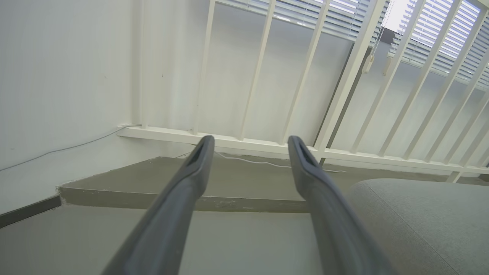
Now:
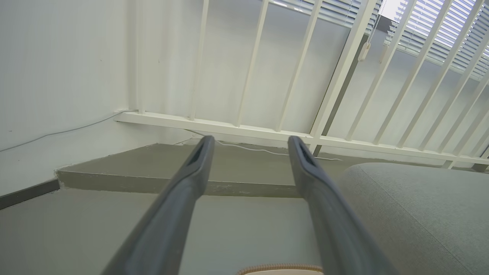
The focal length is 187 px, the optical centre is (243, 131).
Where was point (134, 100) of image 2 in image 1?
[137, 115]
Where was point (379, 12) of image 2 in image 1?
[383, 25]
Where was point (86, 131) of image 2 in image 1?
[89, 147]
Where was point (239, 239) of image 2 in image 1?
[243, 258]
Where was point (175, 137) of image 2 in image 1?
[178, 150]
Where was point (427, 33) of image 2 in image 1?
[431, 44]
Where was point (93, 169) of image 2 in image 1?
[94, 185]
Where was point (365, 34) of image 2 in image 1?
[369, 47]
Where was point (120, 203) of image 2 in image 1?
[122, 220]
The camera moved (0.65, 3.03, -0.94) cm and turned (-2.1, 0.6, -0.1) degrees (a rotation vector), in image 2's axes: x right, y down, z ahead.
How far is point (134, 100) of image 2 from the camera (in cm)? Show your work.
Match in image 1: (137, 115)
Lens distortion: small
With the camera's turn undone = (137, 115) rotated by (2.1, -0.6, 0.1) degrees = (134, 108)
Shift in y = 108 - 100 = 8 px, too small to triangulate
Depth ~ 70.0 cm
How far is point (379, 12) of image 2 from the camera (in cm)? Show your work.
Match in image 1: (383, 25)
Lens distortion: too large to triangulate
Depth ~ 78.3 cm
